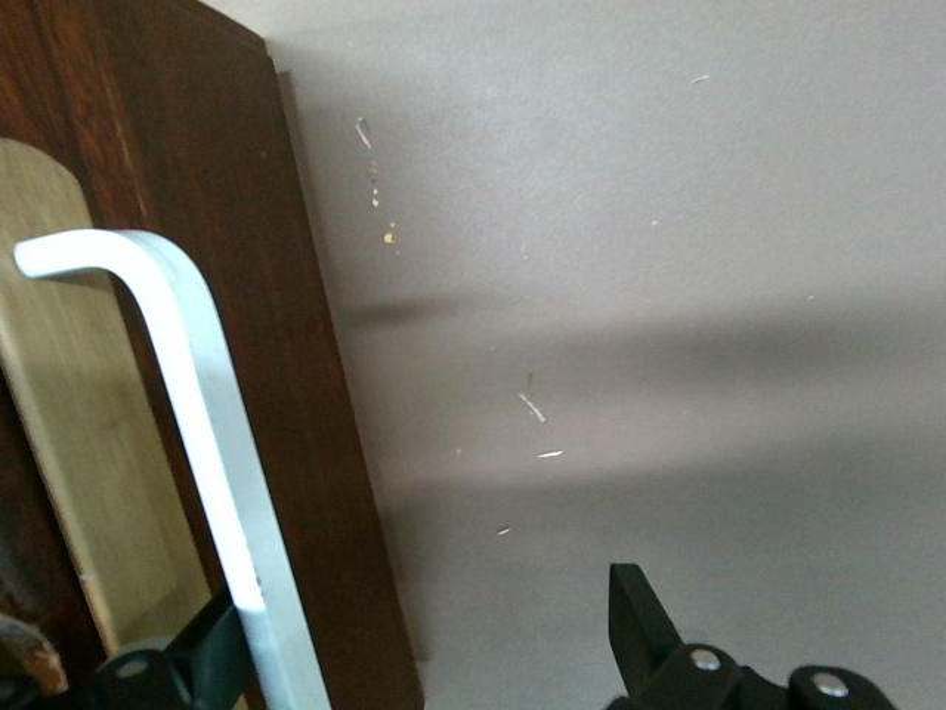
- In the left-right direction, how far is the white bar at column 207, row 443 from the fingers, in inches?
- left by 1.8 inches
